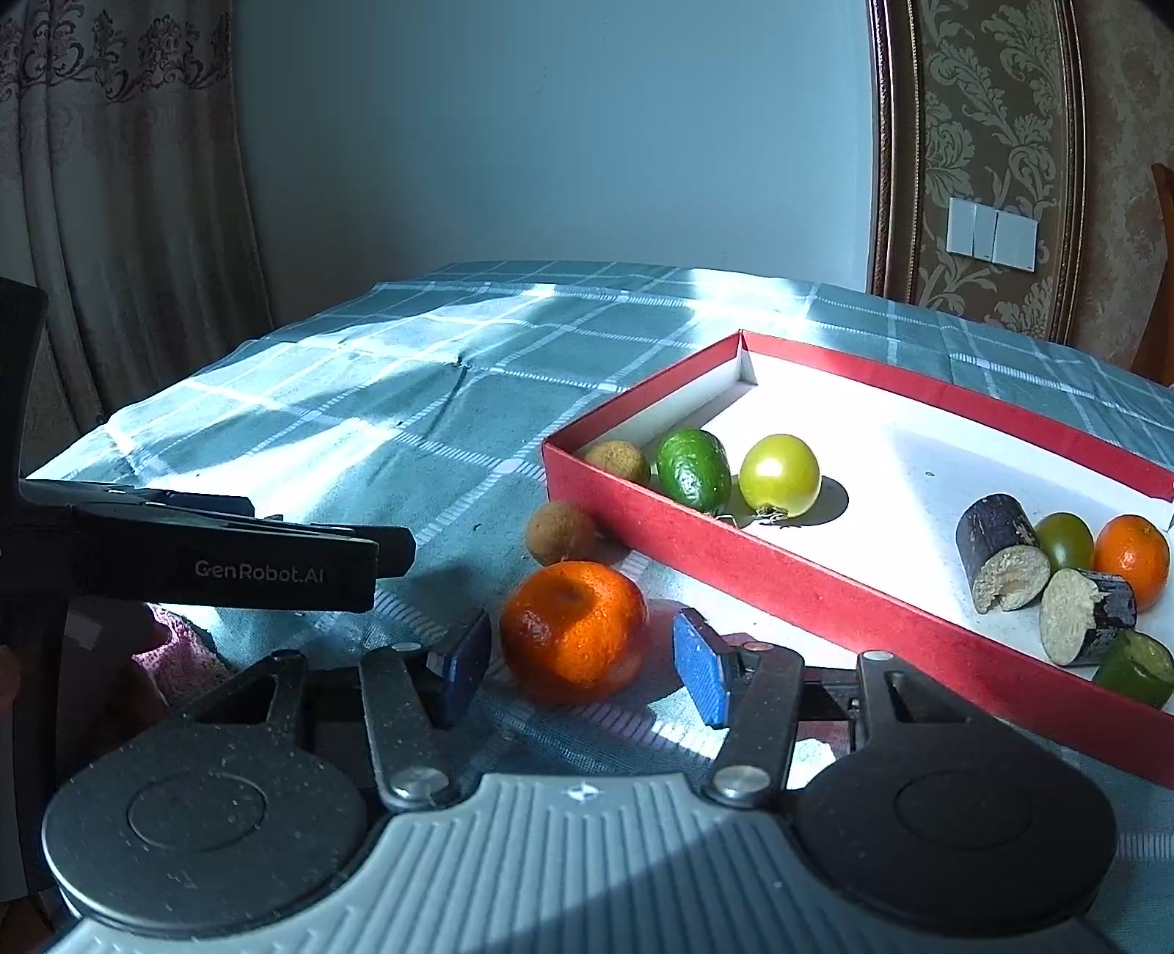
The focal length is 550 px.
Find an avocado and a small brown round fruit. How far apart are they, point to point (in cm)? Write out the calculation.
Avocado: at (694, 470), depth ≈ 21.3 cm
Small brown round fruit: at (562, 533), depth ≈ 19.9 cm
Offset in the image plane ≈ 5.6 cm
Depth offset = 21.3 - 19.9 = 1.4 cm
Total distance = sqrt(offset in the image plane^2 + depth offset^2) = sqrt(5.6^2 + 1.4^2) = 5.8 cm
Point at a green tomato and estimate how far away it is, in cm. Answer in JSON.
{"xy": [780, 475], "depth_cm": 20.8}
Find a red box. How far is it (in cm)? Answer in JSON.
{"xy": [734, 558], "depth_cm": 17.5}
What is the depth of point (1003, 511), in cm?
16.5
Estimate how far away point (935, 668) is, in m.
0.138
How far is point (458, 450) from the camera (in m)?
0.295
